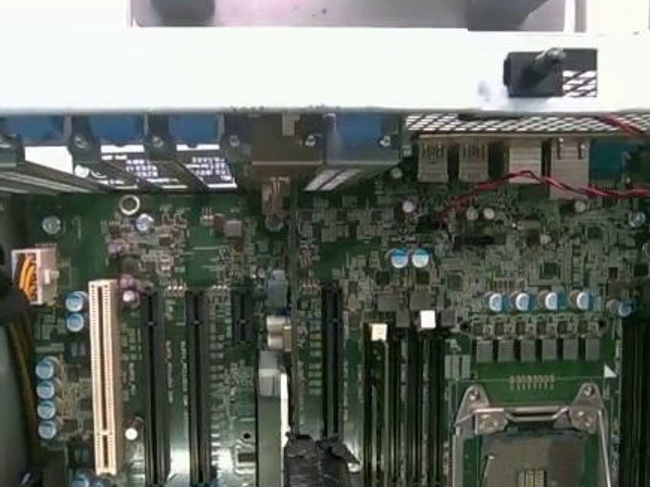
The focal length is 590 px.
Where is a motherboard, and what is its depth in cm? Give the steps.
Position in the image: (429, 323)
Edge pixels: (36, 334), (621, 348)
Span in pixels = √((621 − 36)² + (348 − 334)²) = 585 px
Real span ≈ 27.4 cm
Depth = focal length × real span ÷ span in pixels = 590 × 27.4 ÷ 585 = 27.6 cm
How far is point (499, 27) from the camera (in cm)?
28.2
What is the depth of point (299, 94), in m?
0.117
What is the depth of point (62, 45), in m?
0.114
